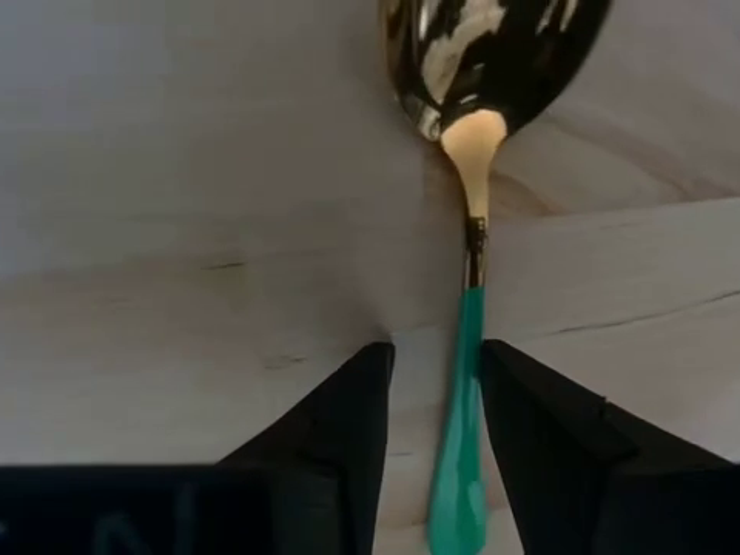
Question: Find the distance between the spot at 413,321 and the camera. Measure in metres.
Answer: 0.089

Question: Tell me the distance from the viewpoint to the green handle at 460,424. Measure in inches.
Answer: 4.0

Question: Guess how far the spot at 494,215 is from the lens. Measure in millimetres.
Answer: 80

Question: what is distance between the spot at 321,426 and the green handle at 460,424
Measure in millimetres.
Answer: 43

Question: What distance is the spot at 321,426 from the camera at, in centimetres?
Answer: 6.7

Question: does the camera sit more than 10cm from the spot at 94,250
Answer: no

